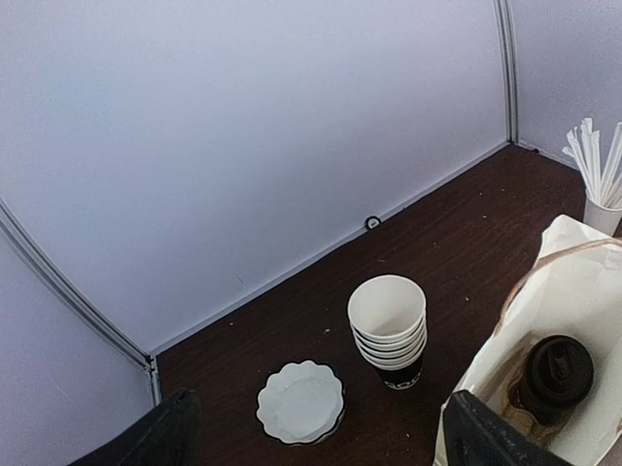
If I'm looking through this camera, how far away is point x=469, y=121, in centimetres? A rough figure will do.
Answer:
The camera is 77 centimetres from point x=469, y=121.
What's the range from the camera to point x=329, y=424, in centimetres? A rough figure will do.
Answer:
Around 41 centimetres.
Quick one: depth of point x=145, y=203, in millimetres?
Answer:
Depth: 528 millimetres.
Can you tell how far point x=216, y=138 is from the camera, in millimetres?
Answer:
535 millimetres from the camera.
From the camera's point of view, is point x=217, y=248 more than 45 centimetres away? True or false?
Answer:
True.
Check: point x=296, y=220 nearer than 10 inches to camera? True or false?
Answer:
False.
